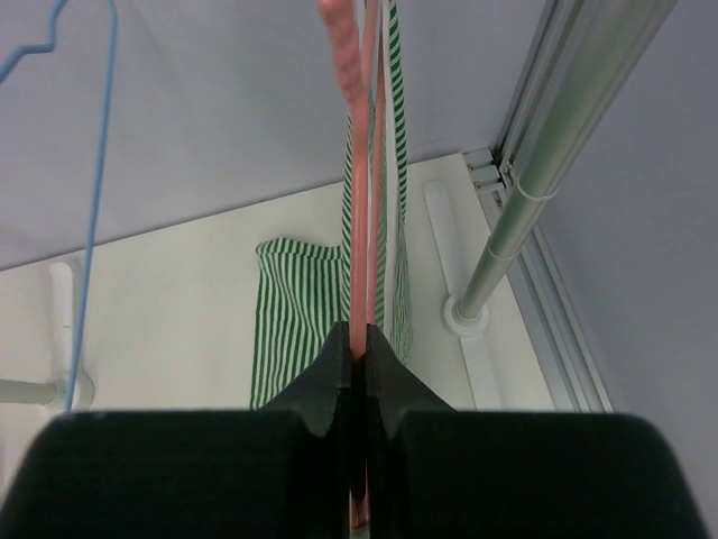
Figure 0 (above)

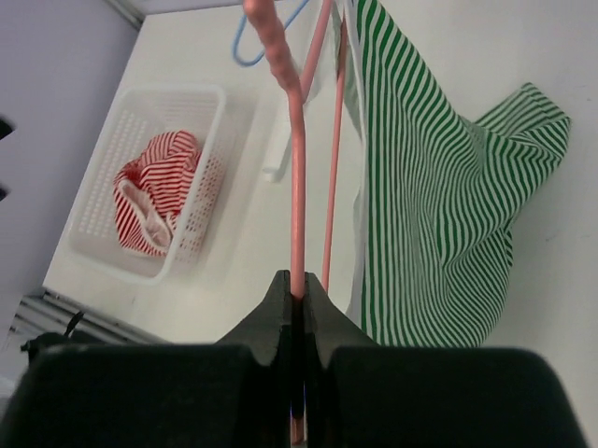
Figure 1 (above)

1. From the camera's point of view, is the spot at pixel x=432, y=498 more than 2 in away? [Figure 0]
no
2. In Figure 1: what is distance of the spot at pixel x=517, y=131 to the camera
19.1 in
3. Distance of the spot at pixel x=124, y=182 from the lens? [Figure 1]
26.1 in
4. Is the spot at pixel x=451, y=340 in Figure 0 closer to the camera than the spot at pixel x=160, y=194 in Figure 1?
yes
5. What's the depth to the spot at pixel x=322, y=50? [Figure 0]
16.1 in
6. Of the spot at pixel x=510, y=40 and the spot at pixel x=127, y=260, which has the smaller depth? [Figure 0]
the spot at pixel x=510, y=40
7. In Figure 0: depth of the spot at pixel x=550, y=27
17.2 in
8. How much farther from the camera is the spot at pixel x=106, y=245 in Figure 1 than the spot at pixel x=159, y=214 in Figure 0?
3.9 in
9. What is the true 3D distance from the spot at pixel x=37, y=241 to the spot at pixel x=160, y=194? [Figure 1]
15.9 in
